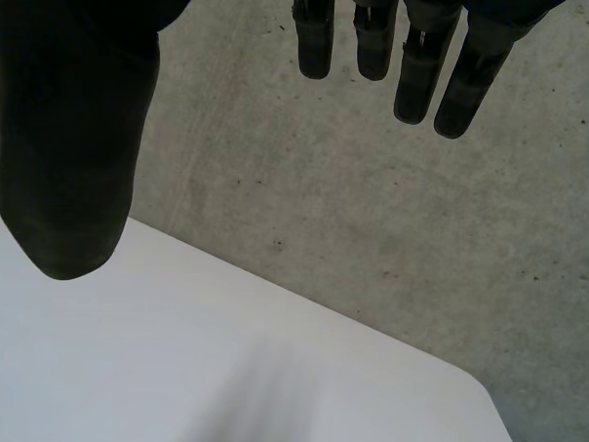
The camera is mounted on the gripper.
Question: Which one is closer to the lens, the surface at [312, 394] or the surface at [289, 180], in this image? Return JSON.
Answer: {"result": "surface at [312, 394]"}

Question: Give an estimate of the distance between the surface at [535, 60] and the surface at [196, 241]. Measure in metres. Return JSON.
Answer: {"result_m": 0.652}

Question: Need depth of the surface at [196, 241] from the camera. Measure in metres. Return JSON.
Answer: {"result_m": 0.747}

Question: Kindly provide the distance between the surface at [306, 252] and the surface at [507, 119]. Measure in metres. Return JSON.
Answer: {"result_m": 0.402}

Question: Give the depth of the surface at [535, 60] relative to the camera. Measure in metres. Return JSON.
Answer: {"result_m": 0.583}

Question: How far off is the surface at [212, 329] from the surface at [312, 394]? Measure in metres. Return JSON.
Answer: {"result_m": 0.163}

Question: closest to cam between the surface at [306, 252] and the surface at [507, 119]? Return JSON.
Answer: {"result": "surface at [507, 119]"}

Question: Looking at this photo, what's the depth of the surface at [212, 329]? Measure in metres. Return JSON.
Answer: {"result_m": 0.542}

